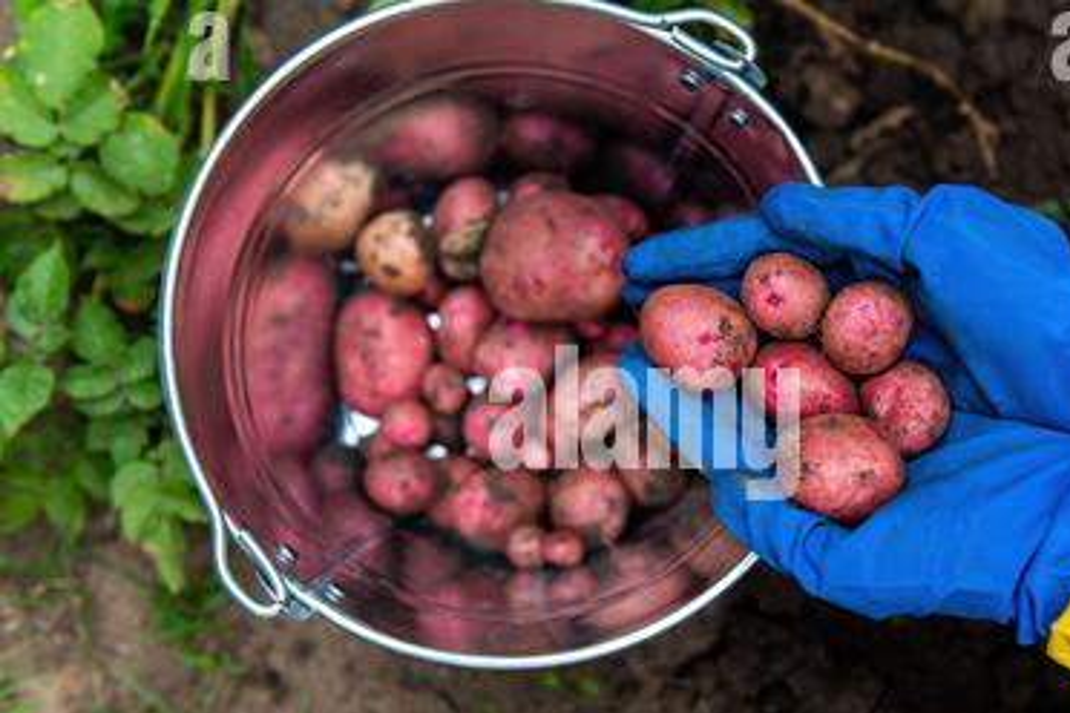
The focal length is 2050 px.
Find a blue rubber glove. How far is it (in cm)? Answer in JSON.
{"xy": [944, 513], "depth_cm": 91.4}
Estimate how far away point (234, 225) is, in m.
1.028
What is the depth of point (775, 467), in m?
0.955
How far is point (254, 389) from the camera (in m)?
1.062
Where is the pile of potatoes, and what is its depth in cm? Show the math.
Location: (467, 317)
Edge pixels: (444, 93), (496, 553)
Span in pixels = √((496 - 444)² + (553 - 93)²) = 463 px
Actual span ≈ 24.4 cm
Distance from the camera = focal length · actual span / span in pixels = 2050 · 24.4 / 463 = 108.0 cm
